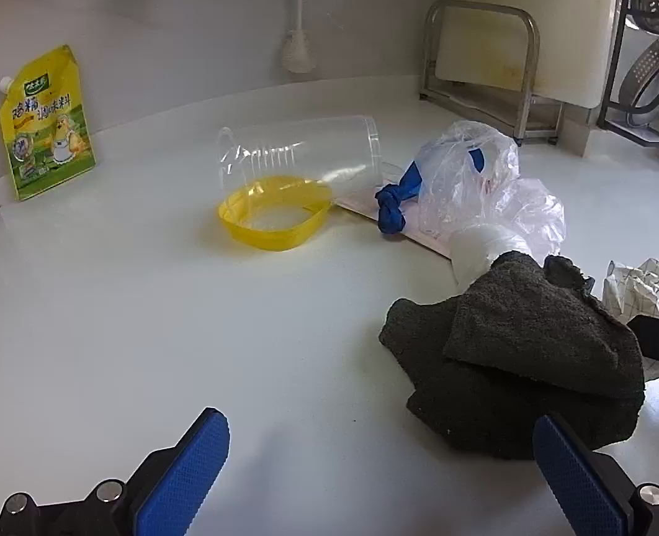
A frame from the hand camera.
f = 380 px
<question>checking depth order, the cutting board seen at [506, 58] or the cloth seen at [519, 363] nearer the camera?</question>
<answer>the cloth</answer>
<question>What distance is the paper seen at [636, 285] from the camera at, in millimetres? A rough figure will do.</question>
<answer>134 millimetres</answer>
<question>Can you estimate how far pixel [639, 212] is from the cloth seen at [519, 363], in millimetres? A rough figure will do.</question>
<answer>309 millimetres</answer>
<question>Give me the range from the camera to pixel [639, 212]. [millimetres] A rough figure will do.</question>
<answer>287 millimetres</answer>
